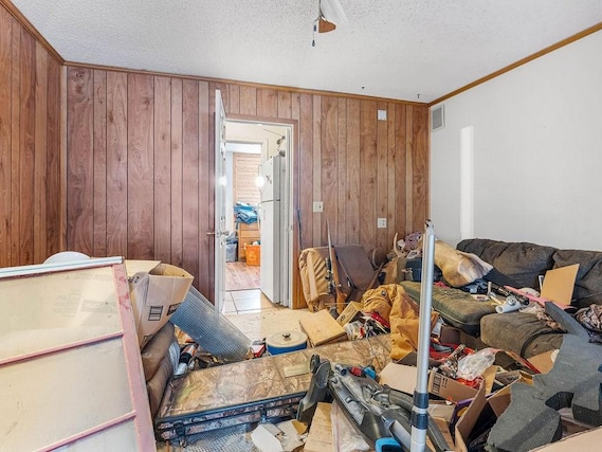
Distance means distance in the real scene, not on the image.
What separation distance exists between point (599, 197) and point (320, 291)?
7.85 feet

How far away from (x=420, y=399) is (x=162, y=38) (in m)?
2.94

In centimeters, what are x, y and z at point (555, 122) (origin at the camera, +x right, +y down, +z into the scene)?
(210, -85, 261)

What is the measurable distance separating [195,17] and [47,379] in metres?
2.27

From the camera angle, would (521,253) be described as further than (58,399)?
Yes

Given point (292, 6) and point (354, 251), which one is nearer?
point (292, 6)

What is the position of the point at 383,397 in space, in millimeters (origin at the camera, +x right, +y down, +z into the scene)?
(338, 699, 1312)

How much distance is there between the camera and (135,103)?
3.16 metres

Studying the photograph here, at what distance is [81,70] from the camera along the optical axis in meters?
3.04

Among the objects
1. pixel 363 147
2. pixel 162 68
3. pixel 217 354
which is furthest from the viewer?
pixel 363 147

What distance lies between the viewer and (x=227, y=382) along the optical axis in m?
1.65

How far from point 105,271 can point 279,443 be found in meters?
1.07

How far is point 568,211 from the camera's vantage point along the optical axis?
8.28ft

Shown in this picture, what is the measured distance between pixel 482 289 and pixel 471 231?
3.49 ft

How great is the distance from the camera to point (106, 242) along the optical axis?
314 cm

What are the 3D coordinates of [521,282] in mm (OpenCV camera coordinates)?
(1731, 441, 2498)

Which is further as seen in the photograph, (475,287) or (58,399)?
(475,287)

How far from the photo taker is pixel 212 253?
3401mm

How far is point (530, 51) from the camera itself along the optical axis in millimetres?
2678

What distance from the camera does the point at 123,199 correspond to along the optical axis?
317 centimetres

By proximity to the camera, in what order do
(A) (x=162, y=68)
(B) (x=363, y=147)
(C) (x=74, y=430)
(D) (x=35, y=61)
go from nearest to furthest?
(C) (x=74, y=430), (D) (x=35, y=61), (A) (x=162, y=68), (B) (x=363, y=147)

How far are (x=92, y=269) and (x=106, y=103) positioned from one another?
229cm

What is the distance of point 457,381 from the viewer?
1.52 metres
